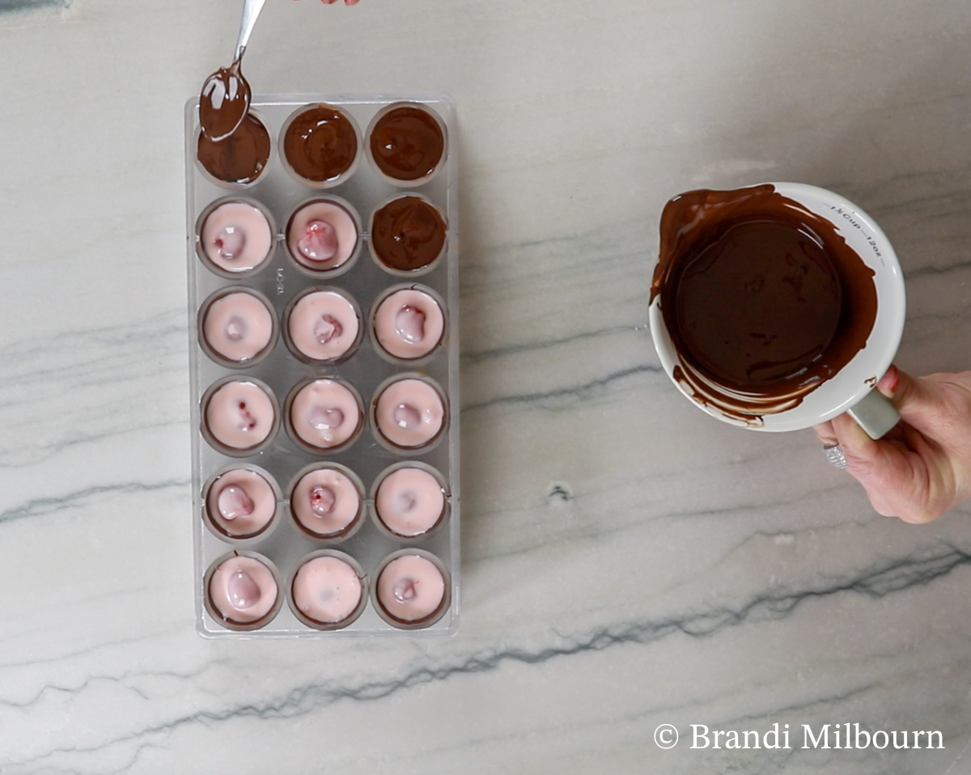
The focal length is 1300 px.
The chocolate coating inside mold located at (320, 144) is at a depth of 62.9 centimetres.
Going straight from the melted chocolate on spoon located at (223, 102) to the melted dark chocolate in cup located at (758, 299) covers 27.0 centimetres.
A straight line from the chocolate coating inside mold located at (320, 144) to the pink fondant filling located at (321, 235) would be 4.5 centimetres long.
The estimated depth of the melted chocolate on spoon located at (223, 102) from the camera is 61.9 centimetres.
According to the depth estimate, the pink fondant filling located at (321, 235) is 62.5 centimetres from the camera.
